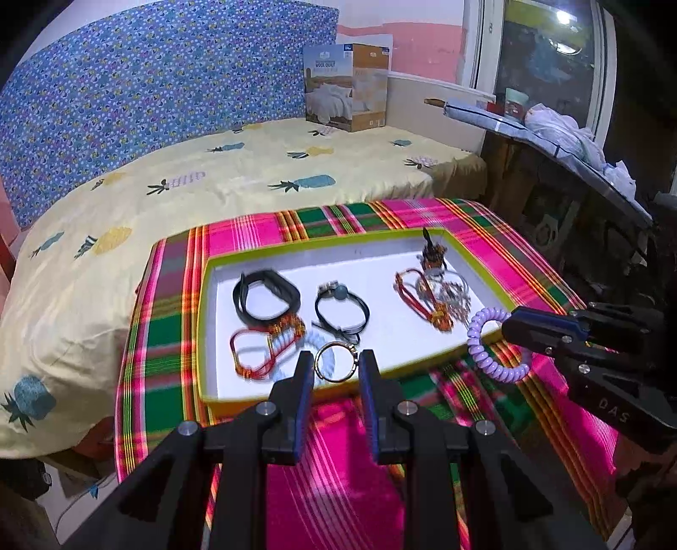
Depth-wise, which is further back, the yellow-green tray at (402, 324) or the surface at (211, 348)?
yellow-green tray at (402, 324)
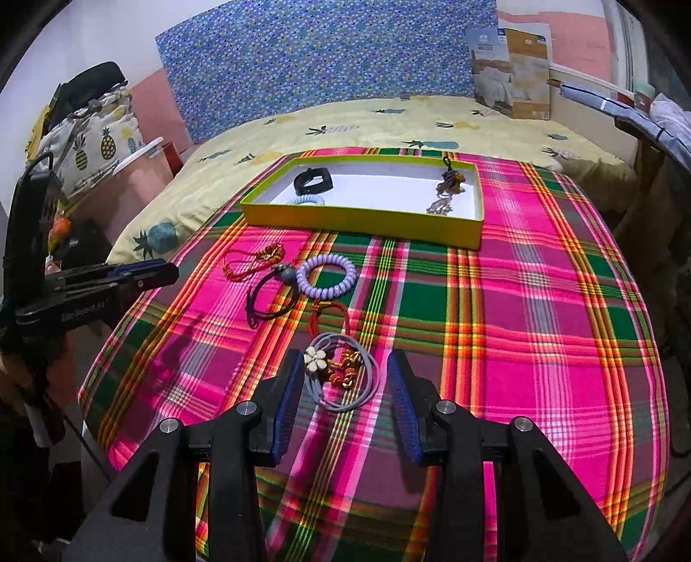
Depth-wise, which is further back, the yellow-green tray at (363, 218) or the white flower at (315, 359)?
yellow-green tray
